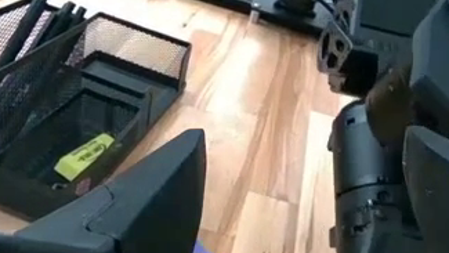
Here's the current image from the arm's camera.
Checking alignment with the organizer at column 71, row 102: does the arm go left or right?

Compared with the jaws, the organizer at column 71, row 102 is off to the left.

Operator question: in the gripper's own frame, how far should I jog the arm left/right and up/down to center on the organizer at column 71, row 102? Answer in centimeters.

In gripper coordinates, pointing the fingers straight at the organizer at column 71, row 102 calls for a shift of 17.1cm left and 8.8cm down.

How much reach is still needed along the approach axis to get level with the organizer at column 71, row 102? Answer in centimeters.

The axial distance from the jaws to the organizer at column 71, row 102 is 22.8cm.

